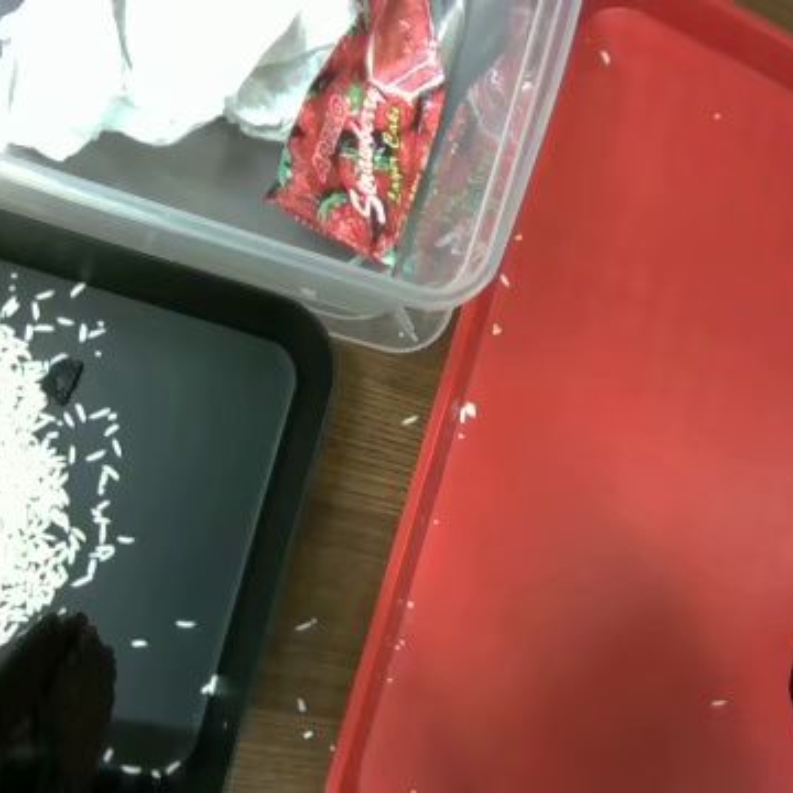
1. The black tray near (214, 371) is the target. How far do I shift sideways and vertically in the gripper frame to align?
89 millimetres to the left, then 36 millimetres down
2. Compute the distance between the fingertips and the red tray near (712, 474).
264 millimetres
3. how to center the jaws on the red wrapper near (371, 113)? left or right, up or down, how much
32 millimetres to the left, then 50 millimetres up
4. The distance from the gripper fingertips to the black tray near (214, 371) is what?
198 millimetres
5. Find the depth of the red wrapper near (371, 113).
273 millimetres
